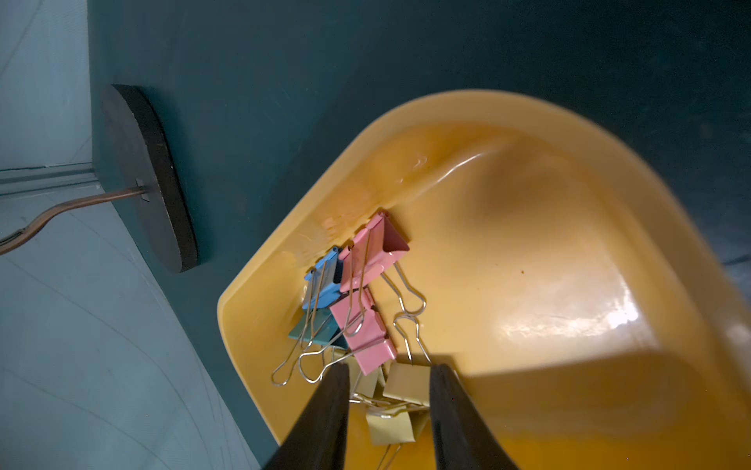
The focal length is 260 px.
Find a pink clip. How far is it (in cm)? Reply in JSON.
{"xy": [387, 245], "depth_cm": 14.6}
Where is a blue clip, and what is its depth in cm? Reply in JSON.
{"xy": [329, 265], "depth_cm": 17.9}
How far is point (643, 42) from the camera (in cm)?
8.6
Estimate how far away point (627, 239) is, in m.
0.099
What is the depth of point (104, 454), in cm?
41.6
